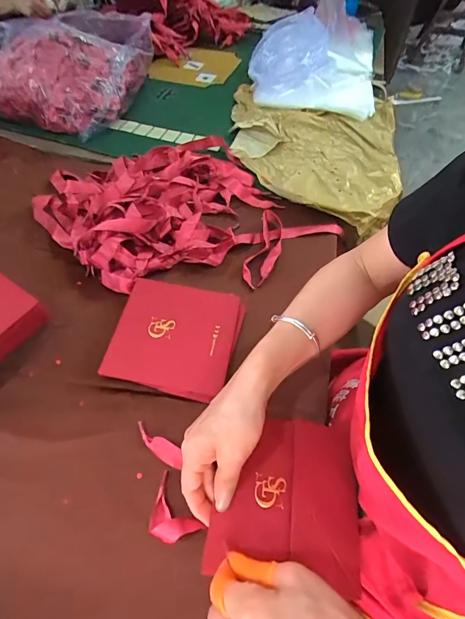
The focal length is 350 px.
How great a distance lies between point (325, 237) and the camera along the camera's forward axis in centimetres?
55.8

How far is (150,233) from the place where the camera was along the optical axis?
512 mm

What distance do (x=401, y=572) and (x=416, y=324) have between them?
249 mm

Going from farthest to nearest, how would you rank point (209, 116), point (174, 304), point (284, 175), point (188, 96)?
point (209, 116) → point (188, 96) → point (284, 175) → point (174, 304)

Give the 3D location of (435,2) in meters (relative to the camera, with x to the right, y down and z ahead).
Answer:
(1.199, -1.820, 2.045)

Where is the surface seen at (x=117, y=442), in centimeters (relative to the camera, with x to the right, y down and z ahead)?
(-12.2, 14.2, 36.8)

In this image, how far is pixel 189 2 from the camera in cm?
96.9

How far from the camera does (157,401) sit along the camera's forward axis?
15.15 inches

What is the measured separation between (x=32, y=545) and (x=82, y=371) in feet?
0.560

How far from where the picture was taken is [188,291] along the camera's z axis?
455mm

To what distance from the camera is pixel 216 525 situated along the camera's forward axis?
0.300 metres

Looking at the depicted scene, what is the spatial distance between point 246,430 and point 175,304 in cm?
20.4

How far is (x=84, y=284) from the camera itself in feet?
1.581

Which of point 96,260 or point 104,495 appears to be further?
point 96,260

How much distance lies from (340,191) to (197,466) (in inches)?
20.43

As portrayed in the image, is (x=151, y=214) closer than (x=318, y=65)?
Yes

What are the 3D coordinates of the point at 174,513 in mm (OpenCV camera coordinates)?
(-54, 189, 321)

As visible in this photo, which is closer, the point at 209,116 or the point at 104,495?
the point at 104,495

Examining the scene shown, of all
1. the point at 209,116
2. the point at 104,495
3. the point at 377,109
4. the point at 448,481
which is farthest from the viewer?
the point at 209,116

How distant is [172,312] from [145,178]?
0.267 m

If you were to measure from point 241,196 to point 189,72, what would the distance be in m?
0.578

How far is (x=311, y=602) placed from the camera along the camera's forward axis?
21.8 centimetres

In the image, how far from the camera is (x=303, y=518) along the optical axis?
31.3 centimetres
